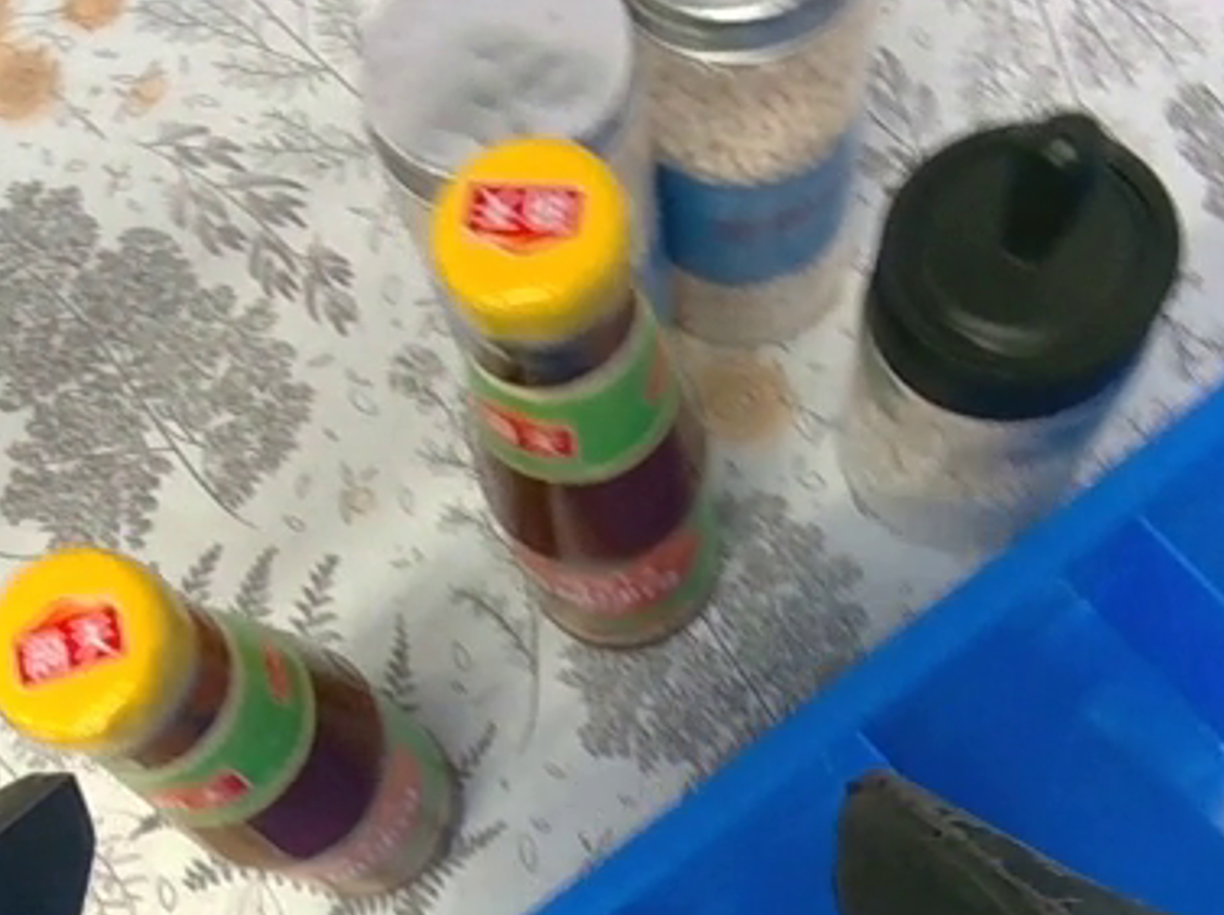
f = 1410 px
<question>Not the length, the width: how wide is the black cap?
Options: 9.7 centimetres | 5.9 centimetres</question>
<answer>5.9 centimetres</answer>
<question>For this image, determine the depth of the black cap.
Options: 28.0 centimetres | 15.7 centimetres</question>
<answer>28.0 centimetres</answer>
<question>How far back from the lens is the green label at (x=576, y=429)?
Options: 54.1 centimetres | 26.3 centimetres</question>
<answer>26.3 centimetres</answer>
